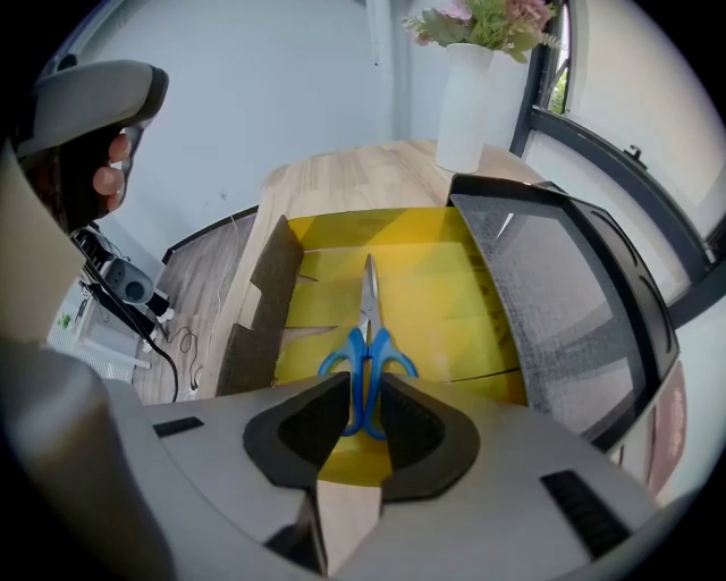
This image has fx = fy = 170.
Operator: How far are the spot at pixel (343,419) and the spot at pixel (277,321) from each other?
A) 9.5 centimeters B) 14.7 centimeters
Robot: A
Operator: depth from camera for the spot at pixel (343,419)
A) 2.7 centimeters B) 9.5 centimeters C) 5.1 centimeters D) 17.8 centimeters
Robot: B
Operator: Compute the depth of the spot at pixel (401,154) in camera coordinates.
A) 34.7 centimeters B) 22.6 centimeters
Robot: A
